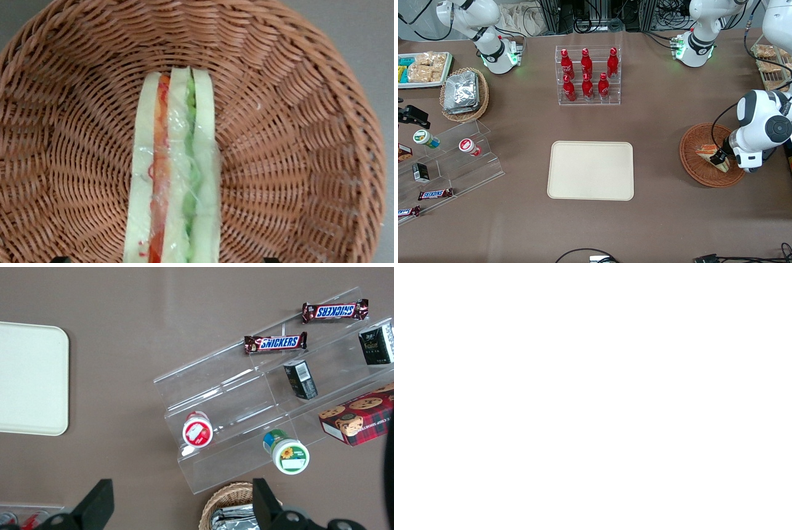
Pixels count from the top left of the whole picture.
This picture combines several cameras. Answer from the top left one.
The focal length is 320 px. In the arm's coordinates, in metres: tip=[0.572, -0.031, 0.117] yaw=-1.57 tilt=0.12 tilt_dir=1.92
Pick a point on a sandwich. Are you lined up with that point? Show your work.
Sandwich: at (171, 220)
Going straight down, the gripper lands at: (169, 261)
Error right in the image ≈ 0.000 m
Error up in the image ≈ 0.018 m
Image right, in the arm's axes = (cos(yaw), sin(yaw)) = (cos(-1.57), sin(-1.57)) = (0.001, -1.000)
Image up, in the arm's axes = (-sin(yaw), cos(yaw)) = (1.000, 0.001)
Move = error right × image right + error up × image up = 0.000 × (0.001, -1.000) + 0.018 × (1.000, 0.001) = (0.018, 0.000) m
Goal = tip + move = (0.572, -0.031) + (0.018, 0.000) = (0.590, -0.031) m
Distance to move = √(0.018² + 0.000²) = 0.018 m
Lined up (within 0.02 m)? 0.018 < 0.02, so yes
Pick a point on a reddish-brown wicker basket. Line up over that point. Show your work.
Reddish-brown wicker basket: at (298, 121)
Going straight down, the gripper lands at: (169, 261)
Error right in the image ≈ 0.081 m
Error up in the image ≈ 0.061 m
Image right, in the arm's axes = (cos(yaw), sin(yaw)) = (cos(-1.57), sin(-1.57)) = (0.001, -1.000)
Image up, in the arm's axes = (-sin(yaw), cos(yaw)) = (1.000, 0.001)
Move = error right × image right + error up × image up = 0.081 × (0.001, -1.000) + 0.061 × (1.000, 0.001) = (0.061, -0.081) m
Goal = tip + move = (0.572, -0.031) + (0.061, -0.081) = (0.633, -0.112) m
Distance to move = √(0.061² + (-0.081)²) = 0.101 m
Lined up before moving (within 0.02 m)? 0.101 ≥ 0.02, so no
